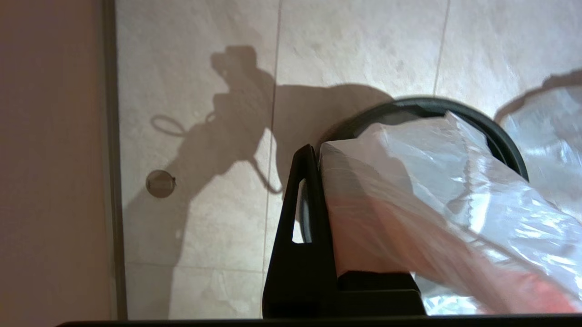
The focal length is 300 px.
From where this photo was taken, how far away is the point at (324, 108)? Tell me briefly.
Roughly 572 mm.
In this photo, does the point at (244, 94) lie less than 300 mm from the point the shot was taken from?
No
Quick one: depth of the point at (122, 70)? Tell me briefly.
585 mm.
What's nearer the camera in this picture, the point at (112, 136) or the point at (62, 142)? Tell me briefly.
I'd say the point at (62, 142).
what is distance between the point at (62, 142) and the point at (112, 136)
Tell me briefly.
It's about 122 mm.
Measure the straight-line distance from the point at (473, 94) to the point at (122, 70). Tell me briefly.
Looks like 678 mm.
